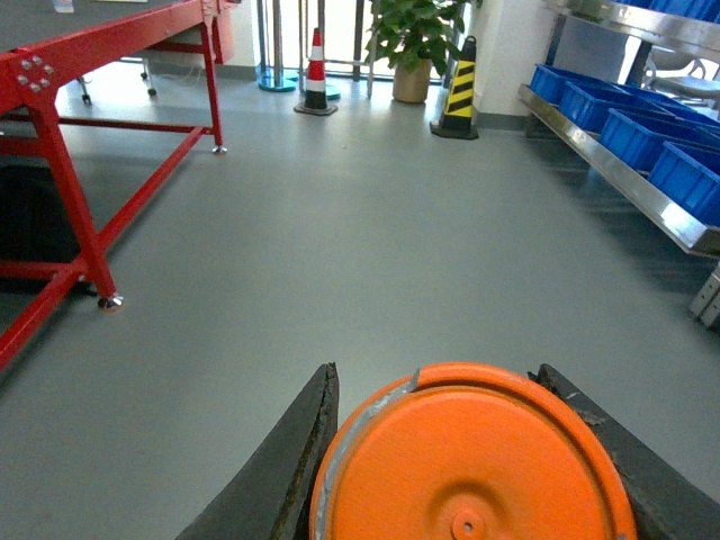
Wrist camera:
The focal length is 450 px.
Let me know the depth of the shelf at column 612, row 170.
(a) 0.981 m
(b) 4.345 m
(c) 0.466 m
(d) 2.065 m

(d)

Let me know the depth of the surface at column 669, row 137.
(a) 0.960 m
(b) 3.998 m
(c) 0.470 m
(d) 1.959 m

(d)

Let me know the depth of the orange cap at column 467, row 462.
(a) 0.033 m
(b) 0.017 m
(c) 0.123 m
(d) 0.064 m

(d)

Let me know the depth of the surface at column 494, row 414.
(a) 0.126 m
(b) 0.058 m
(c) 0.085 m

(c)

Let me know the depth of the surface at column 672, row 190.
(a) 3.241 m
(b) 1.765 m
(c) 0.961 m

(b)

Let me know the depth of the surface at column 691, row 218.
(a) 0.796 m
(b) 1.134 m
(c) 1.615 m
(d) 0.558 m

(c)

